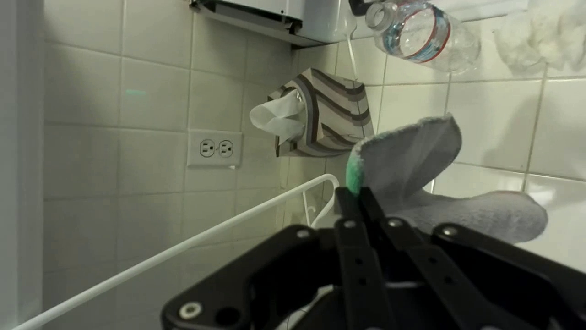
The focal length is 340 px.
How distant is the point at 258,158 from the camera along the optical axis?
72.4 centimetres

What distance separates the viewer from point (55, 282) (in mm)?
516

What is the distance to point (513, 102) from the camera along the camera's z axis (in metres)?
0.420

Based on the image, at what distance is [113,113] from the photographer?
0.533 m

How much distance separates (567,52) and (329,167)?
0.389 meters

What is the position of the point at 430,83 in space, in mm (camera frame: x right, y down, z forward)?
(201, -126, 502)

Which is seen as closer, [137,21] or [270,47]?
[137,21]

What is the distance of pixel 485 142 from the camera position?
0.445 m

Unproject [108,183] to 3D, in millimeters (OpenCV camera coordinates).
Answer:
(-303, 26, 543)

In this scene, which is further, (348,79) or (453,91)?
(348,79)

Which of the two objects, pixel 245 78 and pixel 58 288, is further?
pixel 245 78

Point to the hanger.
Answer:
(181, 245)

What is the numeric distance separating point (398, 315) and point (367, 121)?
1.693ft

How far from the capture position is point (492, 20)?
0.435m

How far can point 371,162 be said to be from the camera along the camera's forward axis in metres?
0.175

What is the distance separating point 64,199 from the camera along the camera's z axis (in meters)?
0.507

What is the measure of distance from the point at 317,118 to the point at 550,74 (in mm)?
288

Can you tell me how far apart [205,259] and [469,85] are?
1.875 feet
